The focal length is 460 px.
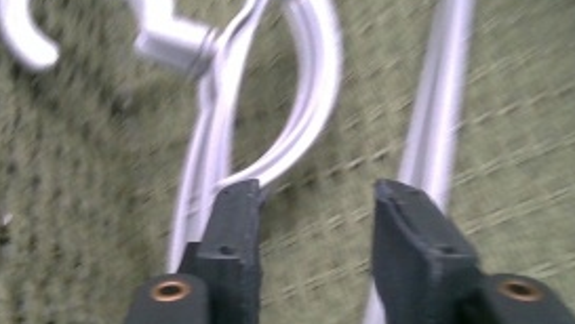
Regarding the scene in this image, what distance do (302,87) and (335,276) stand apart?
8.5cm

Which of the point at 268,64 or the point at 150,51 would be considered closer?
the point at 150,51

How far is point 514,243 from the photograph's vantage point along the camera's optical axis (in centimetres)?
19.6

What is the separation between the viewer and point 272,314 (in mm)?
200

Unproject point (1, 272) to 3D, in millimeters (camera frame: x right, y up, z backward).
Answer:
(-78, -30, -120)

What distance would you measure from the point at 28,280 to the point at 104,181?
81 millimetres

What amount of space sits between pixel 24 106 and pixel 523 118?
8.29 inches

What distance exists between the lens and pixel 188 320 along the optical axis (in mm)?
63

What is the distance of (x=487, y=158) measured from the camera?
212 millimetres

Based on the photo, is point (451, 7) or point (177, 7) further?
point (177, 7)

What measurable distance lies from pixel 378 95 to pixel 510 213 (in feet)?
0.27

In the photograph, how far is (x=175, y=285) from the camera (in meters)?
0.07

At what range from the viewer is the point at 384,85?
0.23m

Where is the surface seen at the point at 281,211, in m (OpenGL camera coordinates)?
(-0.003, -0.024, -0.219)

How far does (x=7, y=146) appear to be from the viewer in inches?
5.58

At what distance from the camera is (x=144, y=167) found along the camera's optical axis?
240 mm

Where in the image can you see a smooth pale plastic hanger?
(245, 76)

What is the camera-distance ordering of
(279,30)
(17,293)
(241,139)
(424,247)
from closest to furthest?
(424,247) → (17,293) → (241,139) → (279,30)
